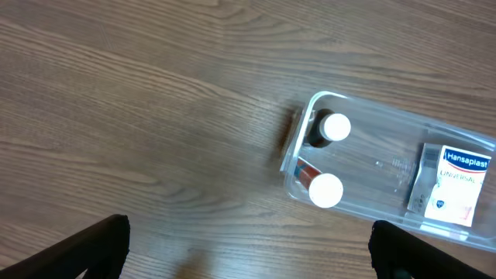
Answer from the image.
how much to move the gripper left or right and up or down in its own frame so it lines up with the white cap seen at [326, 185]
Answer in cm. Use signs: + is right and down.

[7.7, 7.8]

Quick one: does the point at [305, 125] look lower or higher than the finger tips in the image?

higher

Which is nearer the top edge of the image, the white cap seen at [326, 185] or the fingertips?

the white cap seen at [326, 185]

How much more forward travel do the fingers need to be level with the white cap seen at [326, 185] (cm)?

13.3

